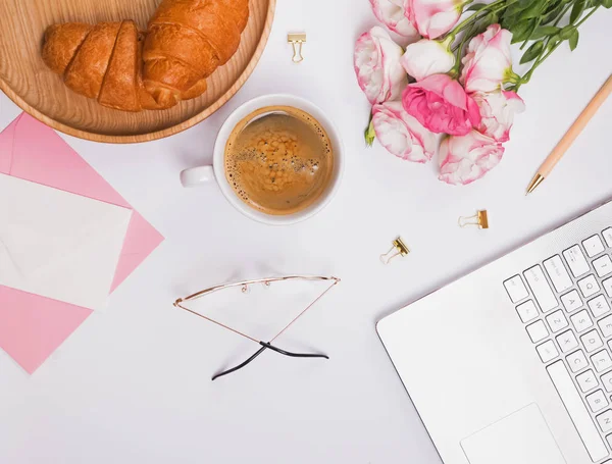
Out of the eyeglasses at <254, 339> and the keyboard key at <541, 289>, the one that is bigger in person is the eyeglasses.
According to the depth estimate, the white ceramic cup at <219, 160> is 61cm from the camera.
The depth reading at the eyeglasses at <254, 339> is 68cm.
